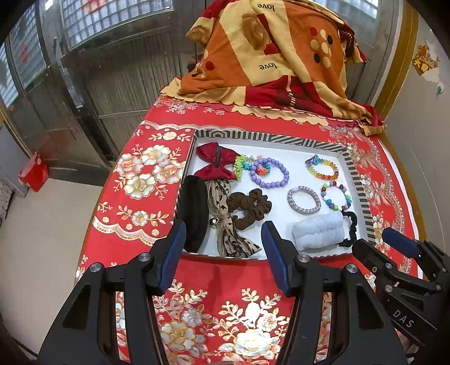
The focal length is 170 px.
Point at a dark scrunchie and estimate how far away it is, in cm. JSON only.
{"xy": [256, 204], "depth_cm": 26.0}
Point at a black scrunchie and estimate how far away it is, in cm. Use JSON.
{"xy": [194, 213], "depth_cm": 22.2}
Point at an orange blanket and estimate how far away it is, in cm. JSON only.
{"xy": [280, 55], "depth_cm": 41.0}
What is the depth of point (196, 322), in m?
0.178
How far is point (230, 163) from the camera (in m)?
0.311
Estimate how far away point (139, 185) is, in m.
0.298
